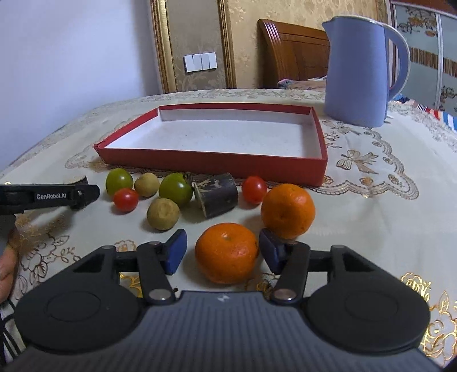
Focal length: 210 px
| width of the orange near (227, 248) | 38 millimetres. |
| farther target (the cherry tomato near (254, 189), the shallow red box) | The shallow red box. |
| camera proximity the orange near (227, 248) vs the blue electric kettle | The orange. |
